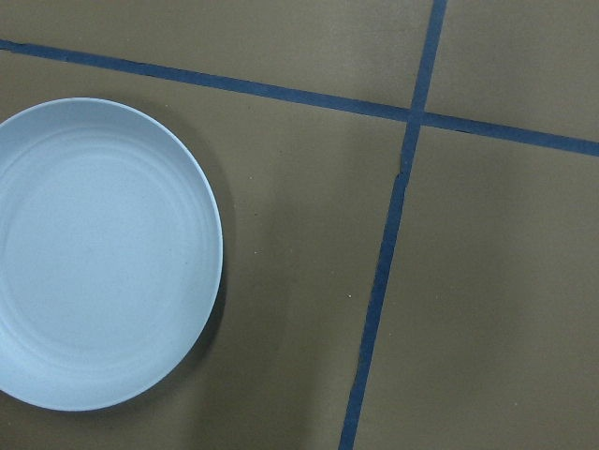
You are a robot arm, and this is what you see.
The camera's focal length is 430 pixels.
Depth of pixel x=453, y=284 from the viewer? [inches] 12 inches
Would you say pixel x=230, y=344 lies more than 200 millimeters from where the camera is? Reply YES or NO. YES
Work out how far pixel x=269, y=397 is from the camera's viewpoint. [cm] 32 centimeters
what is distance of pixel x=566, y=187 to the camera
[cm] 31 centimeters
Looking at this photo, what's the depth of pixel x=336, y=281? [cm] 32 centimeters
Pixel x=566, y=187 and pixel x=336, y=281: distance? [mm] 180 millimeters
